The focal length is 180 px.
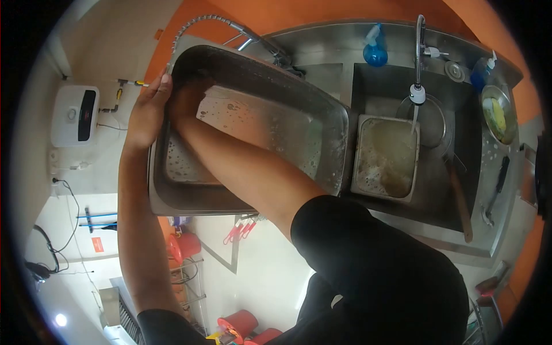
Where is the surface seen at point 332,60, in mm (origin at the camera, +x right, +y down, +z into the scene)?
(218, -481, 602)

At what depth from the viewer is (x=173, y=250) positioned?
2295 millimetres

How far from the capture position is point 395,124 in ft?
1.93

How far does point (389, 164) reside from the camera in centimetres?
60.3

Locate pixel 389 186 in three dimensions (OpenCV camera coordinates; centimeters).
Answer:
(43.5, 4.4, 60.3)

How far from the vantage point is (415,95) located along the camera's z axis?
12.65 inches

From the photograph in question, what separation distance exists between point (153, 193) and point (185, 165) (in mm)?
177

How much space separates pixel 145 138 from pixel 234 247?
213.5cm

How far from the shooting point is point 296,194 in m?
0.23

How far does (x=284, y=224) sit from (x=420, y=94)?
17.97 inches

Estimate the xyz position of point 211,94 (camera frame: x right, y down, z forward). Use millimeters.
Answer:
(-180, -212, 404)

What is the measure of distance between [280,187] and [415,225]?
18.95 inches

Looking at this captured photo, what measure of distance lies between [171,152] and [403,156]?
0.78 m

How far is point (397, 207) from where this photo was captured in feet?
2.43

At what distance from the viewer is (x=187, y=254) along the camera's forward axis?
8.358 feet

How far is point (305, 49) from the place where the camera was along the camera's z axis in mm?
605

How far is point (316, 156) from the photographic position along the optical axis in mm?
614

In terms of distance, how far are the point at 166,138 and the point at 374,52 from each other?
641 millimetres
